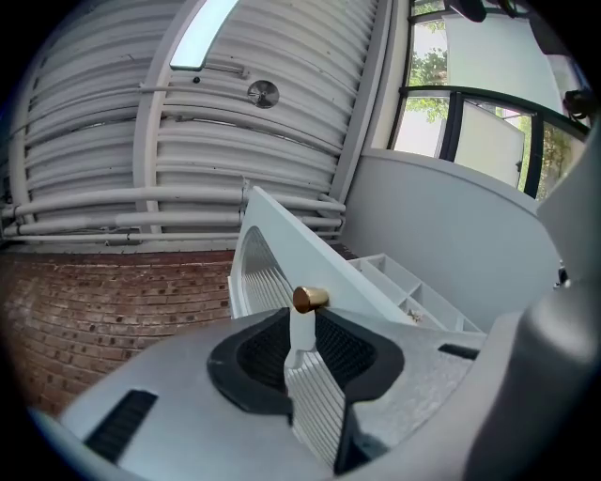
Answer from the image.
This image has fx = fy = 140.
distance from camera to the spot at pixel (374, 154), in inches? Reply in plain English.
In camera coordinates, the spot at pixel (374, 154) has a depth of 49.7 in.
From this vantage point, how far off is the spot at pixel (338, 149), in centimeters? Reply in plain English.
Measured from the camera, the spot at pixel (338, 149) is 146.3 cm away.
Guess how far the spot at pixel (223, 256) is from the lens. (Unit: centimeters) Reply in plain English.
The z-distance from the camera to the spot at pixel (223, 256) is 98.9 cm.
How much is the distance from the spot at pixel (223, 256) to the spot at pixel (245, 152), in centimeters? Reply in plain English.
Measured point to point, the spot at pixel (223, 256) and the spot at pixel (245, 152) are 90.0 cm apart.
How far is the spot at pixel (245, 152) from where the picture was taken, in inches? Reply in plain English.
Looking through the camera, the spot at pixel (245, 152) is about 43.1 in away.
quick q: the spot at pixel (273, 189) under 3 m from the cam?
yes
